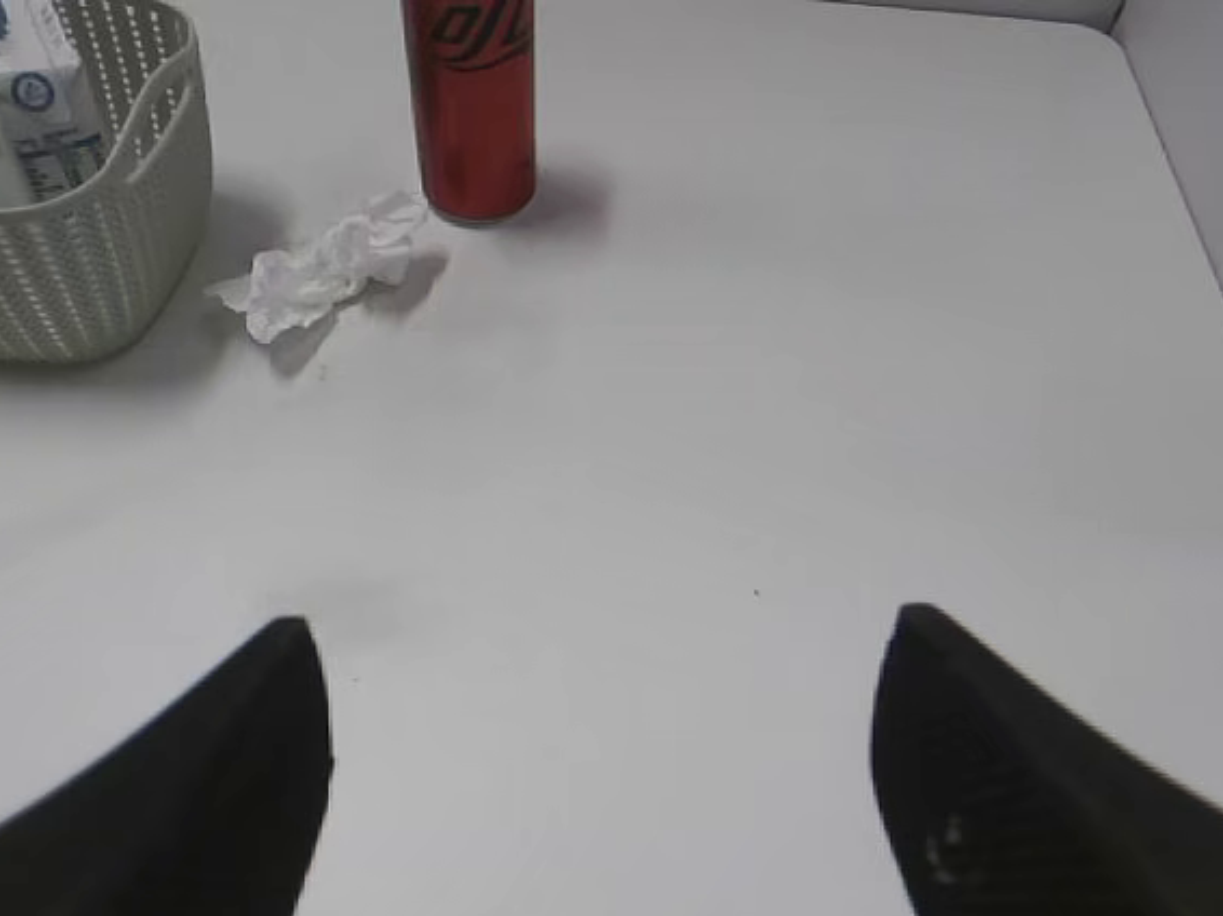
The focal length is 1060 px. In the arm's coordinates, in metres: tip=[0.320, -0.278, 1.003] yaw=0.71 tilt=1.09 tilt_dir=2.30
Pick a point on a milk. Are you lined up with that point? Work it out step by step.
Milk: pixel (44, 109)
Spot straight below the gripper: below the image
Gap right in the image ≈ -0.220 m
Gap up in the image ≈ 0.324 m
Image right, in the arm's axes = (cos(yaw), sin(yaw)) = (cos(0.71), sin(0.71)) = (0.758, 0.652)
Image up, in the arm's axes = (-sin(yaw), cos(yaw)) = (-0.652, 0.758)
Move = gap right × image right + gap up × image up = -0.220 × (0.758, 0.652) + 0.324 × (-0.652, 0.758) = (-0.378, 0.102) m
Target = tip + move = (0.320, -0.278) + (-0.378, 0.102) = (-0.058, -0.176) m
Length of the move = √((-0.378)² + 0.102²) = 0.392 m
Lined up (within 0.02 m)? 0.392 ≥ 0.02, so no
